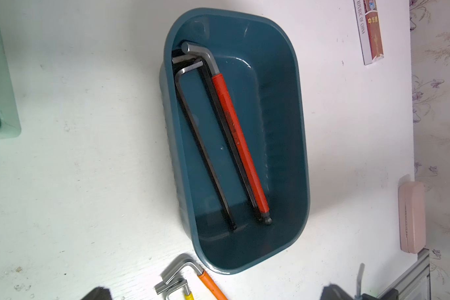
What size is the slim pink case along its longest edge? 17.0 cm.
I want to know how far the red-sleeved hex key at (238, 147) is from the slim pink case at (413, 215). 51.9 cm.
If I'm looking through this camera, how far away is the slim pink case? 52.9 cm.
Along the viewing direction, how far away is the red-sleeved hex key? 28.9 cm.
